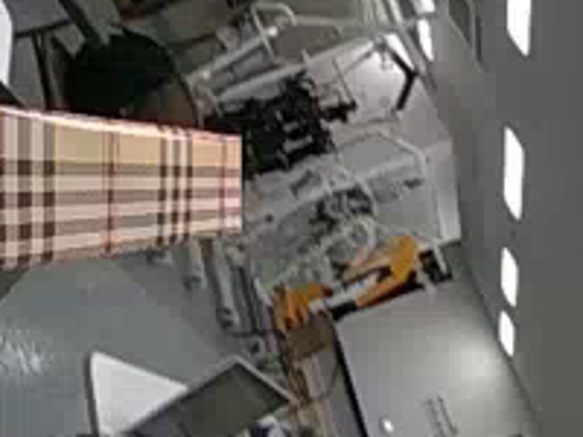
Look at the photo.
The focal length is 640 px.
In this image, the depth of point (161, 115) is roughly 91.4 inches.
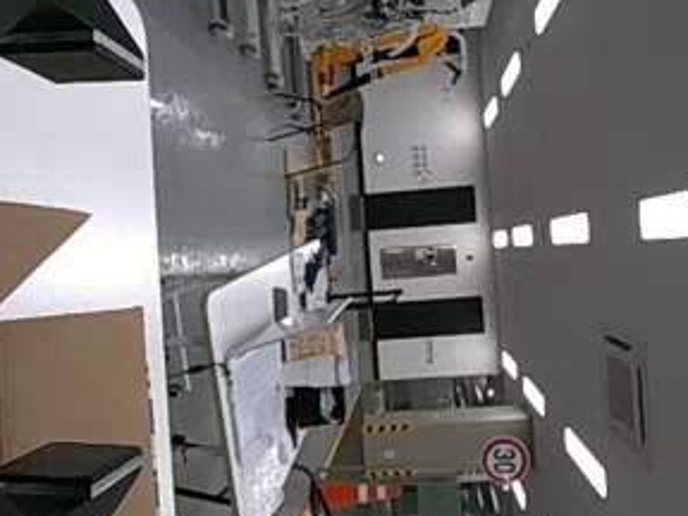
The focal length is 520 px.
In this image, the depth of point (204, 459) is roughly 102.4 inches.
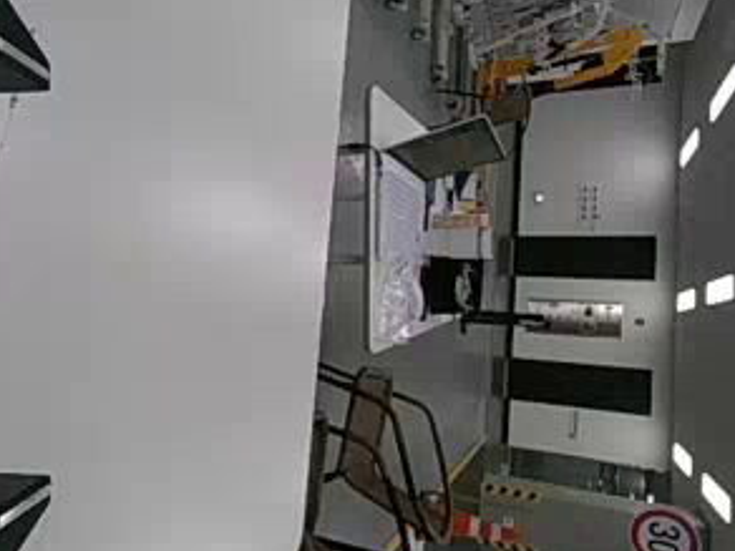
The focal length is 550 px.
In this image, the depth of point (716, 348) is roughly 271.9 inches.
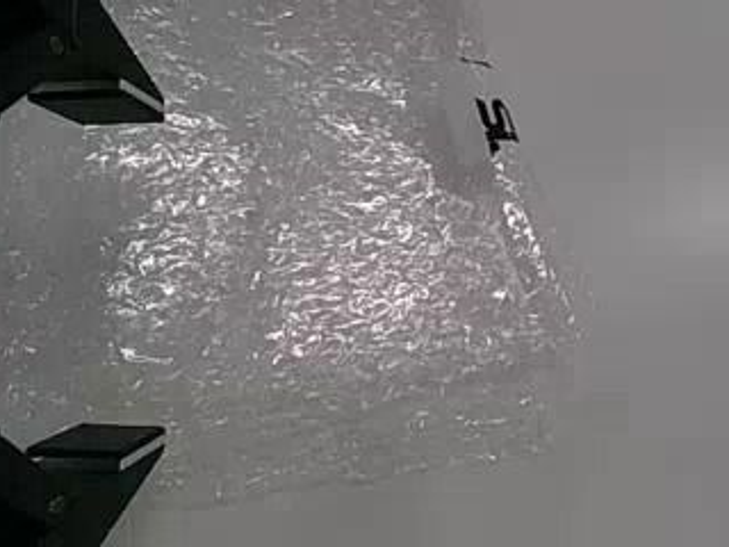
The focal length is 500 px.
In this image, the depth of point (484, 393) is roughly 9.3 inches.
